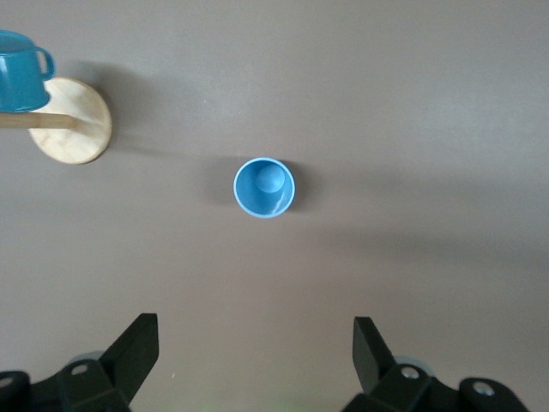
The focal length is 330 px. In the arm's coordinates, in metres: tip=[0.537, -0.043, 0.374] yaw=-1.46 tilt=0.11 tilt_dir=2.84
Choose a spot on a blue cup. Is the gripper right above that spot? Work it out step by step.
Blue cup: pixel (23, 93)
Spot straight below the gripper: (280, 204)
Error right in the image: about -0.295 m
Error up in the image: about 0.161 m
Image right, in the arm's axes = (cos(yaw), sin(yaw)) = (cos(-1.46), sin(-1.46)) = (0.111, -0.994)
Image up, in the arm's axes = (-sin(yaw), cos(yaw)) = (0.994, 0.111)
Move = error right * image right + error up * image up = -0.295 * (0.111, -0.994) + 0.161 * (0.994, 0.111) = (0.127, 0.311) m
New position = tip + move = (0.537, -0.043) + (0.127, 0.311) = (0.664, 0.268) m
Length of the move = sqrt(0.127^2 + 0.311^2) = 0.336 m
Lined up (within 0.02 m)? 0.336 >= 0.02, so no
